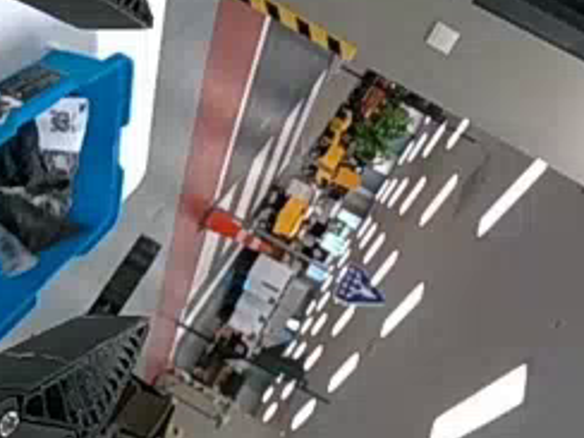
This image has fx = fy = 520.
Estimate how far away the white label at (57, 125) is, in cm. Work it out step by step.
Physical span ~ 4.9 cm
Edges: (37, 125), (84, 125)
Span in the image = 84 - 37 = 47 px
Depth = focal length * physical span / span in the image = 520 * 4.9 / 47 = 54.2 cm
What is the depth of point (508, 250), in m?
4.678
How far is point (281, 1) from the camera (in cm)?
270.5
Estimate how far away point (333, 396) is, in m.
7.760
